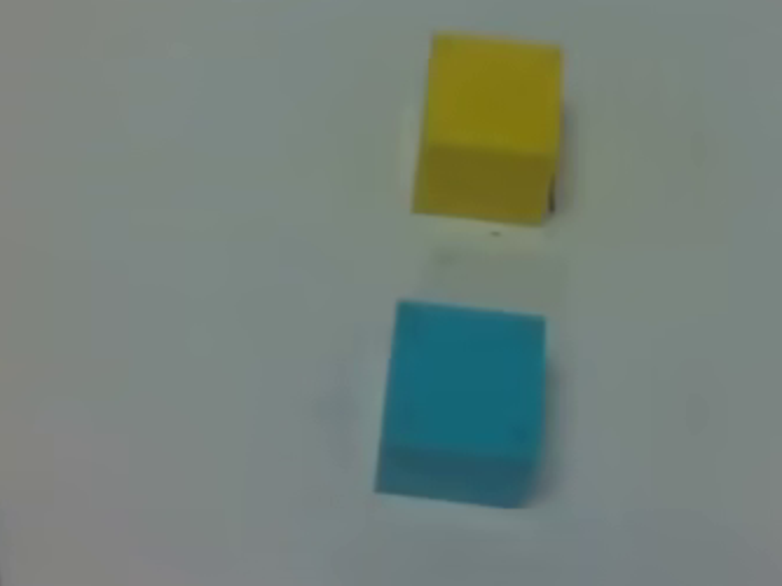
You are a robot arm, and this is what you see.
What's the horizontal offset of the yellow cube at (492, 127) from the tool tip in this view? Just about 23 mm right.
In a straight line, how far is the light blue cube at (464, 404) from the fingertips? Something like 241 mm.
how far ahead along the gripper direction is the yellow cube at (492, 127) Looks like 277 mm.
